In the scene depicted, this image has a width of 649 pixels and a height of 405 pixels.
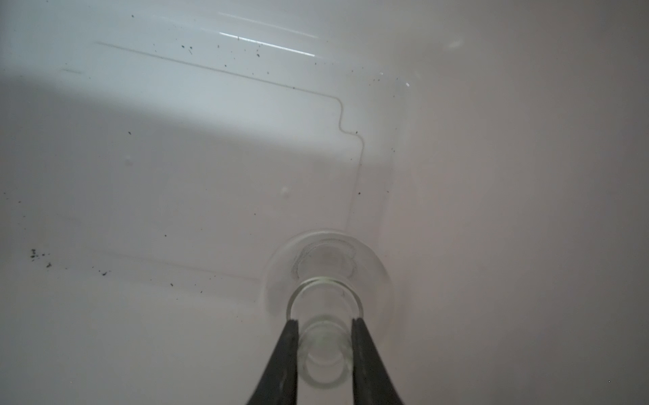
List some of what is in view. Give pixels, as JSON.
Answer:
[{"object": "glass beaker", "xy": [326, 277]}]

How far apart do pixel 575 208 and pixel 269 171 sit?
0.799 ft

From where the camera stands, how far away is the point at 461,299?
0.631 ft

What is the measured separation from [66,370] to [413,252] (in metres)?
0.306

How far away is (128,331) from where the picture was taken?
18.7 cm

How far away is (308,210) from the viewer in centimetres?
17.2

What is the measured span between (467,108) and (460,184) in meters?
0.052

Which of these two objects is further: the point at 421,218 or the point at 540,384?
the point at 540,384

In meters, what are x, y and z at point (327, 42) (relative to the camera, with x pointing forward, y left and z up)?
(0.154, -0.003, 0.102)

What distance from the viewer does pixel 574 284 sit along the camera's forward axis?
19.3cm

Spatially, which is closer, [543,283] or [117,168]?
[117,168]

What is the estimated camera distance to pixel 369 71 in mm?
159

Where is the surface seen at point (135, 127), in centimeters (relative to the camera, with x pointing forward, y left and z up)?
(15.8, 13.1, 5.0)

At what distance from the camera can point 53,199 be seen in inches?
6.50

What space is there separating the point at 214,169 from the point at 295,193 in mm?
61

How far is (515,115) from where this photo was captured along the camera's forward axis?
0.552 feet

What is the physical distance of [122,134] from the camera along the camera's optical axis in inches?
6.24
